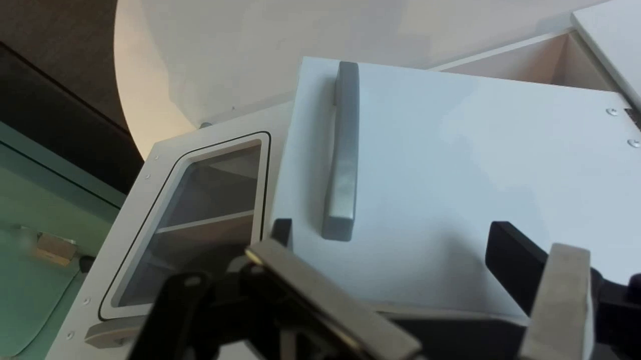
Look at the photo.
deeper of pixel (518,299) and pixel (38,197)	Pixel (38,197).
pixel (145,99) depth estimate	527 mm.
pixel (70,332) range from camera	335 mm.
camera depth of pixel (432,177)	203 mm.
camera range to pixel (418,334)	82 mm.
